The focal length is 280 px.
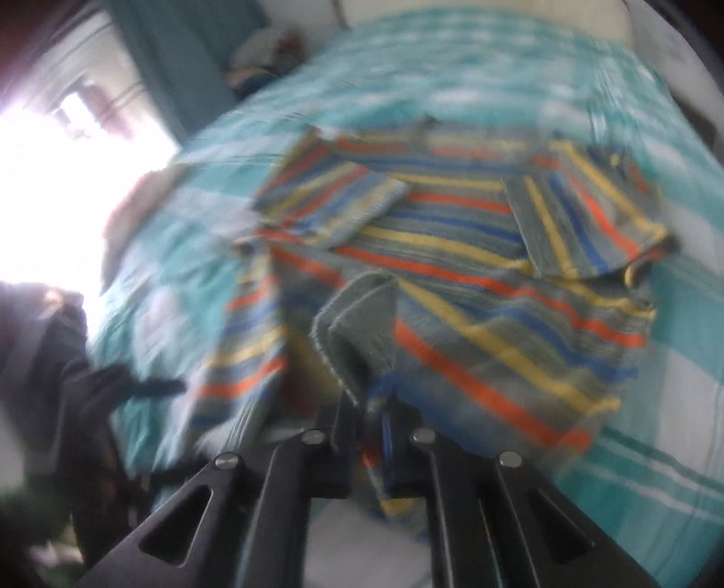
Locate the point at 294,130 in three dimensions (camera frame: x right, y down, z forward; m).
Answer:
(-0.129, -0.330, 0.440)

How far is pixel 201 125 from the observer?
138.9 cm

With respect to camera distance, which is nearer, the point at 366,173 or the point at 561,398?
the point at 561,398

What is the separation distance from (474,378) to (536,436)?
4.9cm

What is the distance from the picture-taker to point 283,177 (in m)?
0.290

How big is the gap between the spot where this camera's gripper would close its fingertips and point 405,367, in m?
0.038

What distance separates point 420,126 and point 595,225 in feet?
0.808

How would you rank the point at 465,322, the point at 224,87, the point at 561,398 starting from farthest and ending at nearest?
the point at 224,87 → the point at 465,322 → the point at 561,398

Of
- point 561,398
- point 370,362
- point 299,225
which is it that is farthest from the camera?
point 299,225

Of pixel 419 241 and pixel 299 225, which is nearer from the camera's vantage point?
pixel 419 241

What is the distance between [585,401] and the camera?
0.360 ft

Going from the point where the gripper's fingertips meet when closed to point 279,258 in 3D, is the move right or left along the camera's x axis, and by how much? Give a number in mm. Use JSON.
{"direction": "left", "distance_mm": 72}

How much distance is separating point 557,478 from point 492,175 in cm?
23.6

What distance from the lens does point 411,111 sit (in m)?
0.329

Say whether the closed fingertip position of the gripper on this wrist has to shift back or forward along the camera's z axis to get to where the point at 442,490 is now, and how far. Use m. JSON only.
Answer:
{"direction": "back", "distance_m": 0.073}

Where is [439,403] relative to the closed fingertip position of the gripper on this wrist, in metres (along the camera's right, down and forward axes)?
(0.040, 0.015, 0.013)

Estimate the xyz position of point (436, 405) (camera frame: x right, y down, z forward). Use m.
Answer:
(0.040, 0.053, 0.142)

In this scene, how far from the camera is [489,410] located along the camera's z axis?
0.131m

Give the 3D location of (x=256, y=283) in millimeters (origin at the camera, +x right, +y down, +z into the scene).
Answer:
(-86, -19, 216)

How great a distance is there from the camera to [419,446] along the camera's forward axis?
74mm

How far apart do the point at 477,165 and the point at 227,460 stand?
281mm

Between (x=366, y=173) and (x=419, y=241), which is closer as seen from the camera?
(x=419, y=241)

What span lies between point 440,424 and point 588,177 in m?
0.241

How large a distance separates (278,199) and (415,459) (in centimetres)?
28.7

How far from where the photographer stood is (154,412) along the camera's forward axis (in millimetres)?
204

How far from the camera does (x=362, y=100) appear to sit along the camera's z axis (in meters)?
0.428

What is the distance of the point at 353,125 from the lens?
1.178 ft
